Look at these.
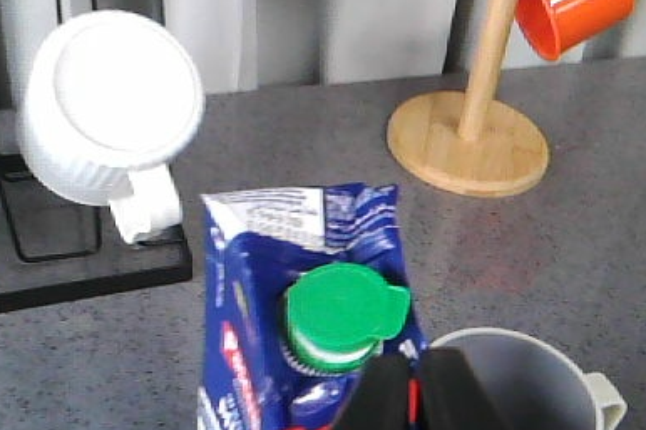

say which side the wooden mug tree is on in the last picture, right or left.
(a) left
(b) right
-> b
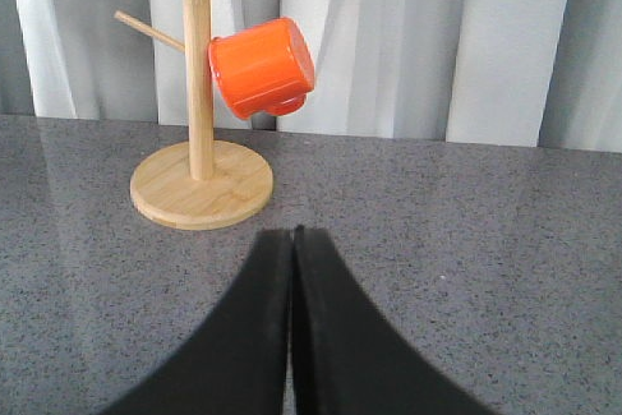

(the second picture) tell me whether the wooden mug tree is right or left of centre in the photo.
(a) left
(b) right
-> a
